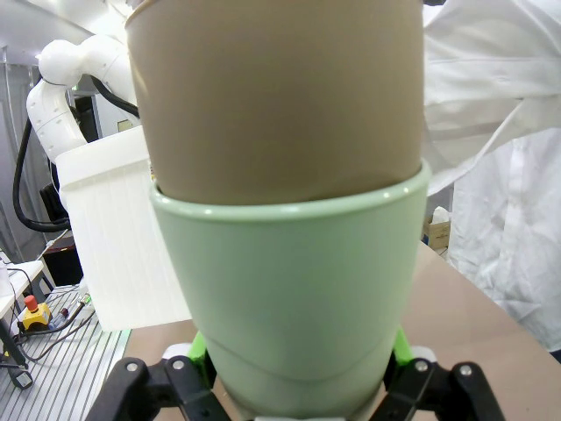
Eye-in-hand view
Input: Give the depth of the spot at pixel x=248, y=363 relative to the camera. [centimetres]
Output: Measured from the camera, the spot at pixel x=248, y=363 is 7.5 centimetres away.
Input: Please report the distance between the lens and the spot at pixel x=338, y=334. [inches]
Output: From where the picture was taken, the spot at pixel x=338, y=334 is about 2.7 inches away.
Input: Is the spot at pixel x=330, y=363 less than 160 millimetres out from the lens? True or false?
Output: true
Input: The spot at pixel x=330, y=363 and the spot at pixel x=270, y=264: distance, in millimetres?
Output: Measured point to point, the spot at pixel x=330, y=363 and the spot at pixel x=270, y=264 are 34 millimetres apart.
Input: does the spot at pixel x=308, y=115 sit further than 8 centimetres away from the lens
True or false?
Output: false
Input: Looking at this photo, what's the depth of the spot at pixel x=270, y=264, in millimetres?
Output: The range from the camera to the spot at pixel x=270, y=264 is 59 millimetres.
